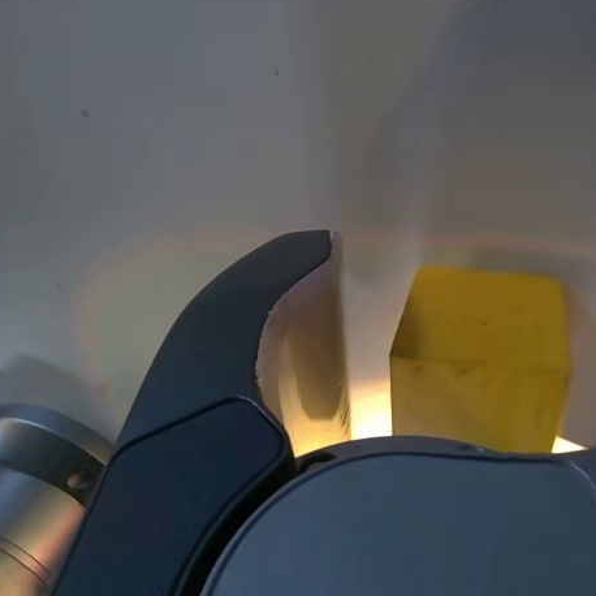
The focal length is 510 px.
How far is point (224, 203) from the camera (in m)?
0.16
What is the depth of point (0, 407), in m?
0.28
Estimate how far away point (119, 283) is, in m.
0.20
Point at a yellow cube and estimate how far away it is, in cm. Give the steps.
Position in the image: (480, 345)
Edges: (392, 351), (567, 367)
Apparent size = sqrt((567 - 392)^2 + (367 - 351)^2) = 176 px
Real size: about 3.8 cm
Distance from the camera = focal length * real size / apparent size = 510 * 3.8 / 176 = 11.0 cm
